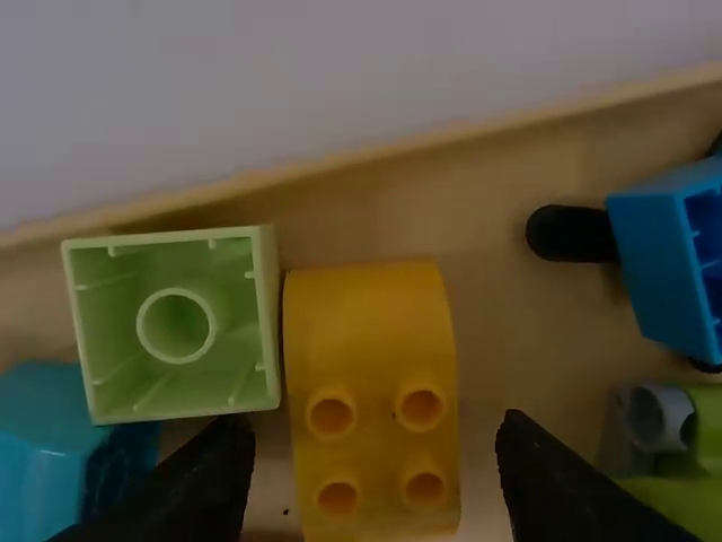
I'd like the distance from the camera to the surface at x=21, y=50. Answer in cm. A rough figure will do. Answer in JSON.
Answer: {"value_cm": 9}
The yellow curved block @ x=370, y=374 is how far from the camera? Answer in cm. A rough figure will do. Answer in JSON.
Answer: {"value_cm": 8}
How far does the camera sit from the blue block @ x=666, y=260? Answer in cm. A rough figure will do. Answer in JSON.
Answer: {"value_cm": 8}
In the actual world, the teal block @ x=46, y=453 is how far from the blue block @ x=666, y=260? Answer in cm. A rough figure will do. Answer in JSON.
Answer: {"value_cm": 11}
Estimate the camera's range to the pale green hollow block @ x=176, y=323. Answer in cm. A rough figure will do. Answer in JSON.
Answer: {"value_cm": 8}
